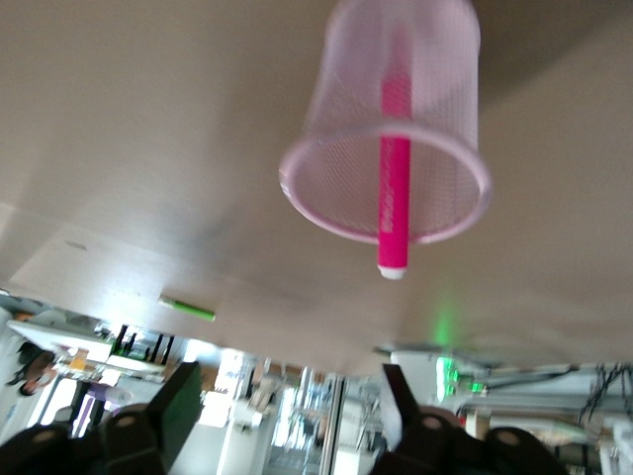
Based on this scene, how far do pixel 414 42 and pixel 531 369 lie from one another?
2.742 feet

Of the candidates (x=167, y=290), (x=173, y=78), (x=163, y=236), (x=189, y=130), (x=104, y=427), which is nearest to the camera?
(x=104, y=427)

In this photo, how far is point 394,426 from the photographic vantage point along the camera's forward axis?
0.403 ft

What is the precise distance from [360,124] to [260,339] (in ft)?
3.18

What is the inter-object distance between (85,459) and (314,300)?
55.5cm

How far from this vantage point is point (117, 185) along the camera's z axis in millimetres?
421

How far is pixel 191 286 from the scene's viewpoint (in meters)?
0.72

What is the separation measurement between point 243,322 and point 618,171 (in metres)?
0.78

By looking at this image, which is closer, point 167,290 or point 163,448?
point 163,448

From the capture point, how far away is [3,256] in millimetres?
787

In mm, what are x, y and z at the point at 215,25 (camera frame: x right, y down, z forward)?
(-62, -127, 226)

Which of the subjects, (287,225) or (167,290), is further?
(167,290)

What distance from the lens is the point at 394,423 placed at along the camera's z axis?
12.3 centimetres

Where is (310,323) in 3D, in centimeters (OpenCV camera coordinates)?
(-1.8, 17.4, 79.4)

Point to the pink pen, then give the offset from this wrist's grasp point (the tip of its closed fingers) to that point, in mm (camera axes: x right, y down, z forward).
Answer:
[393,168], offset (39, -87, -17)

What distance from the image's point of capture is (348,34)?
7.43 inches

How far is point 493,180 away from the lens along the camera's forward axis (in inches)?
11.88

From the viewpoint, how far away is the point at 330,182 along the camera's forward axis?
0.668 ft
